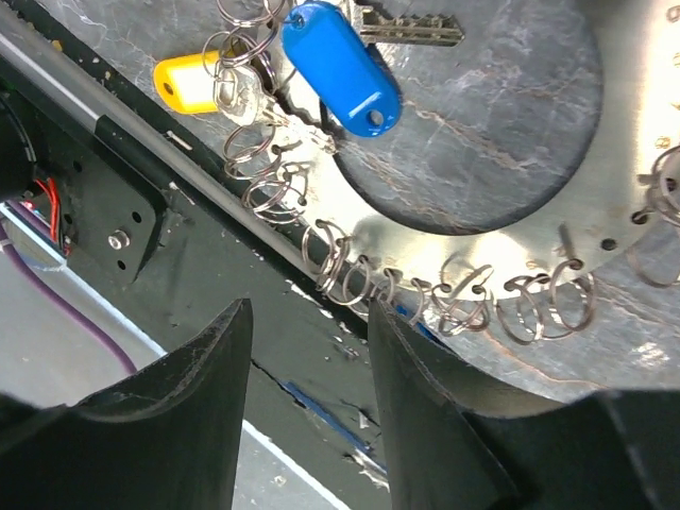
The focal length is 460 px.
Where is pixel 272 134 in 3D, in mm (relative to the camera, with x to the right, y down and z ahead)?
(-26, -47, 177)

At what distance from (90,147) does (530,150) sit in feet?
0.63

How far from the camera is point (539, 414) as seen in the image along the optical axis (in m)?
0.04

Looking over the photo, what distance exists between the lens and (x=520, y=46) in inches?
5.17

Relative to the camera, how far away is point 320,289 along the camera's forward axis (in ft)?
0.69

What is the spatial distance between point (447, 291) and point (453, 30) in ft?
0.30

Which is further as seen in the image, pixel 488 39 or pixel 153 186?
pixel 153 186

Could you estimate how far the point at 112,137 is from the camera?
0.21 m

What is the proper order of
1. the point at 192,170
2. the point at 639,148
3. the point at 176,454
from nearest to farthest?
the point at 176,454 < the point at 639,148 < the point at 192,170

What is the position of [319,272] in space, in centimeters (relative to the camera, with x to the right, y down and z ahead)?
(-1.0, 0.8, 20.6)

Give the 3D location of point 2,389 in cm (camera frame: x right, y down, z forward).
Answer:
(-35.1, 14.0, 45.4)

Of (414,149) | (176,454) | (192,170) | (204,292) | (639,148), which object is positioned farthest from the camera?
(204,292)

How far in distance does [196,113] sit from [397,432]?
0.500 feet

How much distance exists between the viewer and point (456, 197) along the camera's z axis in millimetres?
161

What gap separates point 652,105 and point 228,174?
15.2cm

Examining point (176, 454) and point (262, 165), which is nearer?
point (176, 454)

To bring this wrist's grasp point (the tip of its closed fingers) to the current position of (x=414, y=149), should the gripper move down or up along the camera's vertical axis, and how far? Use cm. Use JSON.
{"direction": "up", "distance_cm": 5.4}

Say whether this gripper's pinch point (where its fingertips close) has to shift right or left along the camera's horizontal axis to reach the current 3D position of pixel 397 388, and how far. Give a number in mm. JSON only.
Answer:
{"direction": "right", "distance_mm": 22}

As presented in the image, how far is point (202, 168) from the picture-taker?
20.8 cm

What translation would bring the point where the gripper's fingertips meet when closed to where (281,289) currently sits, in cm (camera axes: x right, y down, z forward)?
(-1.8, -0.1, 6.8)

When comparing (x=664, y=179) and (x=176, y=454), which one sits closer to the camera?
(x=176, y=454)

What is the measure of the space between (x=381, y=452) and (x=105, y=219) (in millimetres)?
189

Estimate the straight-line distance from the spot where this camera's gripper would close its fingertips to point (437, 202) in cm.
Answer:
6.0

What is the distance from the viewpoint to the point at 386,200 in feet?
0.57

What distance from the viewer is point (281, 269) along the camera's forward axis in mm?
213

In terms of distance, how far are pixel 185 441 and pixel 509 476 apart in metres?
0.05

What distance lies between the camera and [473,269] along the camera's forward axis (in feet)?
0.56
